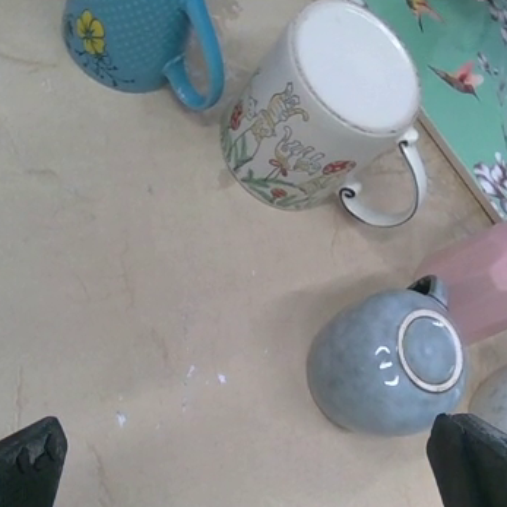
Does moving the yellow flower seen at [89, 28] rightward, as the camera sees it, eat into the gap between it and the floral mug seen at [322, 116]?
[1] yes
[2] no
1
If some code reports x(the yellow flower seen at [89, 28]) < x(the floral mug seen at [322, 116]) for this photo, which way across the image, right or left, does its x-axis run?
[1] left
[2] right
2
With y measured upward from the image's bottom edge, which of the blue dotted mug seen at [136, 6] or the floral mug seen at [322, 116] comes first when sorting by y descending?
[1] the blue dotted mug
[2] the floral mug
1
